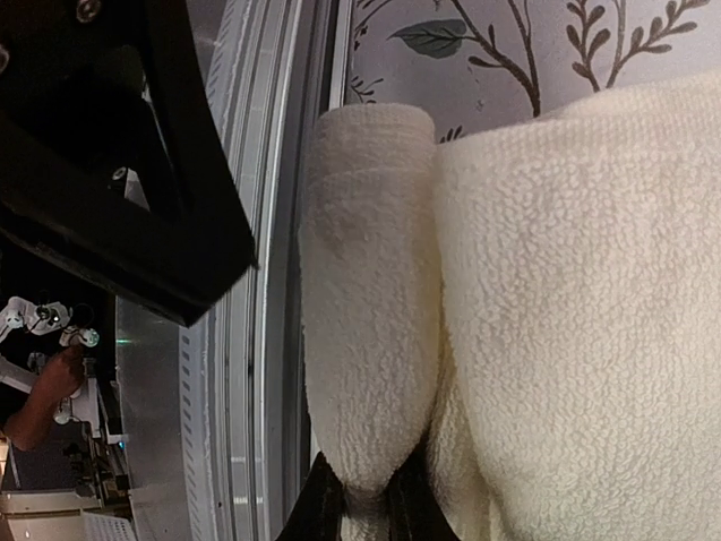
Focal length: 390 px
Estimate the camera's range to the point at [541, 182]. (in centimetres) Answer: Approx. 7.3cm
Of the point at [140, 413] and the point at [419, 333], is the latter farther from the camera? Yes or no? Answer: No
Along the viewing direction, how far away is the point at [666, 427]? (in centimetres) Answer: Approx. 5.4cm
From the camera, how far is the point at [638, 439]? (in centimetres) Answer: Approx. 5.7cm
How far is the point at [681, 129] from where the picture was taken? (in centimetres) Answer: Approx. 5.5cm
